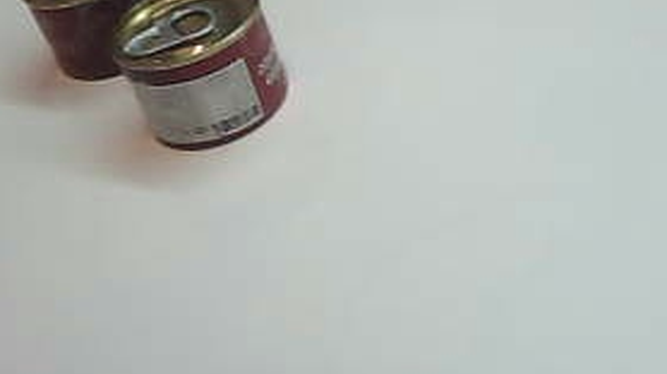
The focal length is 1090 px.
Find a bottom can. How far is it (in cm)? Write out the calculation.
Location: (195, 49)
Opposite edges: (133, 88), (273, 38)
Span in the image = sqrt((273 - 133)**2 + (88 - 38)**2) = 149 px
Physical span ~ 5.0 cm
Distance = focal length * physical span / span in the image = 1090 * 5.0 / 149 = 36.6 cm
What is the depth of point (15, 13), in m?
0.509
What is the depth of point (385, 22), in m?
0.422
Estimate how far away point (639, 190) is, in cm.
31.4
